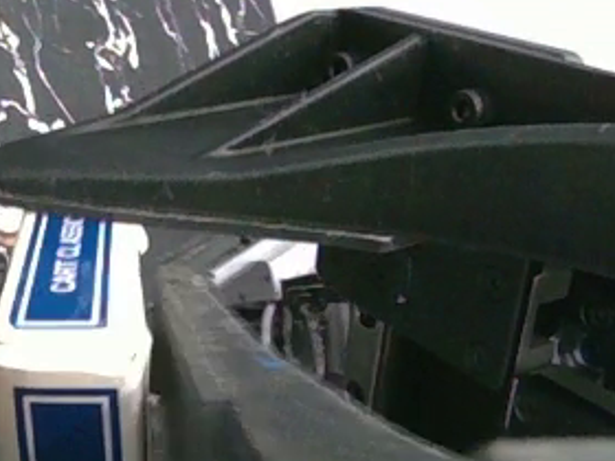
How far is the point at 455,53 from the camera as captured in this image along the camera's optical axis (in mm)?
166

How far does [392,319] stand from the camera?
195 millimetres

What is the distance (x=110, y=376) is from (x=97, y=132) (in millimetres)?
63

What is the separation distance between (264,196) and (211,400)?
0.053 m

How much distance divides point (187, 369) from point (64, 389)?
0.014 m

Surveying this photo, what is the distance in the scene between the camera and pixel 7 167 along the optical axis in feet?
0.467

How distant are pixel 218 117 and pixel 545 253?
0.190 feet

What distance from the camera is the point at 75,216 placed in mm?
141

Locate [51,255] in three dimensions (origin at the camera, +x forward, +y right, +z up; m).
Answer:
(0.124, -0.034, -0.004)

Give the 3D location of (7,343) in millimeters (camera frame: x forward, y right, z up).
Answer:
(104, -34, -13)

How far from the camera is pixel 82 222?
13.5 centimetres

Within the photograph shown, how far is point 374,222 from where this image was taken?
0.141 m

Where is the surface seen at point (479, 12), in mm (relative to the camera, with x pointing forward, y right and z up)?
(806, 135, 177)

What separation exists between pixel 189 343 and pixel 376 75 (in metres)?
0.073

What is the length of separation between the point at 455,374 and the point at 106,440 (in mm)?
103

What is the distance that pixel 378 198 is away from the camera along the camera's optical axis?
0.140 m

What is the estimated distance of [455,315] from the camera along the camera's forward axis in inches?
7.21

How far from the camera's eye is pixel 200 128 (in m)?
0.158
